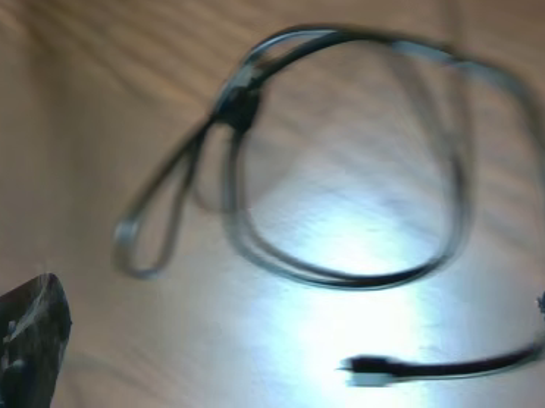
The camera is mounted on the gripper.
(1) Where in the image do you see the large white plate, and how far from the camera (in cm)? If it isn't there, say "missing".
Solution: missing
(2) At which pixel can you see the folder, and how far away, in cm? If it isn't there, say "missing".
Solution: missing
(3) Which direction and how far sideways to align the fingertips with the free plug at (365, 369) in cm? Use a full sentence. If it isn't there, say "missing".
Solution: The lateral shift required before the jaws line up with the free plug at (365, 369) is 3.6 centimeters to the right.
